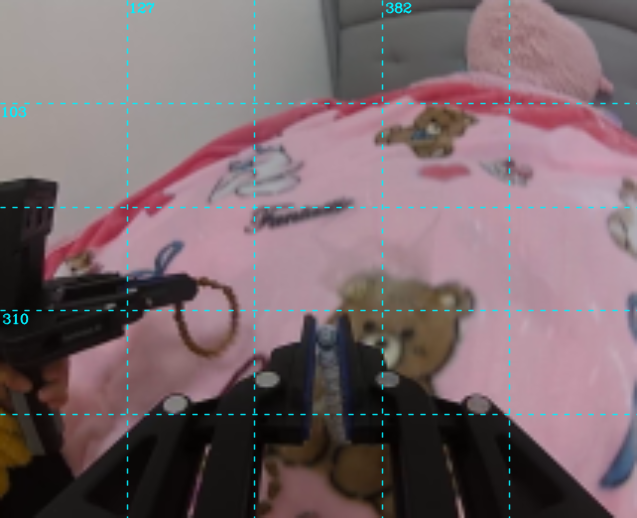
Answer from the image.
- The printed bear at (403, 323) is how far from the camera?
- 25.2 cm
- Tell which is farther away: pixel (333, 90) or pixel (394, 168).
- Pixel (333, 90)
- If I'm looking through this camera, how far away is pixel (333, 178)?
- 48.1 cm
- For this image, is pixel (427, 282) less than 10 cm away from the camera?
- Nope
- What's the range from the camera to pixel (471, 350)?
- 20.8 cm
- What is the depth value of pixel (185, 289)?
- 19.8 cm
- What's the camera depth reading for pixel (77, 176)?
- 65.6 cm
